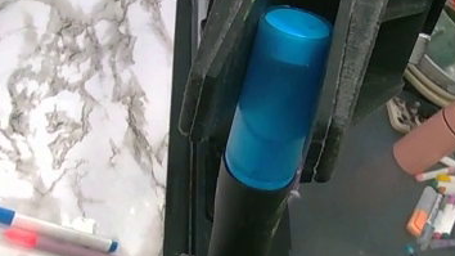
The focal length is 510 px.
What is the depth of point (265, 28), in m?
0.090
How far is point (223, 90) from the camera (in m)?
0.093
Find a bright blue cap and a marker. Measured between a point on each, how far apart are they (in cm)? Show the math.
Bright blue cap: pixel (285, 70), depth ≈ 8.9 cm
Marker: pixel (3, 216), depth ≈ 41.7 cm
Offset across the image ≈ 21.5 cm
Depth offset = 41.7 - 8.9 = 32.8 cm
Distance = √(offset across the image² + depth offset²) = √(21.5² + 32.8²) = 39.2 cm
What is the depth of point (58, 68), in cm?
53.3
